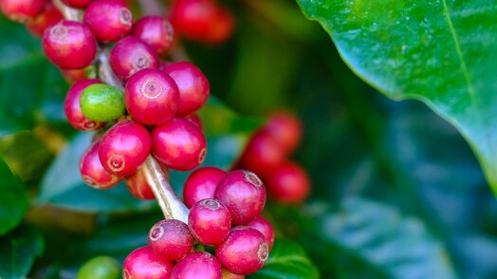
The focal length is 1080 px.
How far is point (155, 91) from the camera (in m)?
0.272
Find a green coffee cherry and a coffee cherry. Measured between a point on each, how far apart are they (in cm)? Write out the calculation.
Green coffee cherry: at (101, 102), depth ≈ 27.5 cm
Coffee cherry: at (124, 148), depth ≈ 27.1 cm
Offset in the image plane ≈ 1.3 cm
Depth offset = 27.5 − 27.1 = 0.4 cm
Total distance = √(offset in the image plane² + depth offset²) = √(1.3² + 0.4²) = 1.4 cm
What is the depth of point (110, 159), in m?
0.272
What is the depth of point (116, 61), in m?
0.296
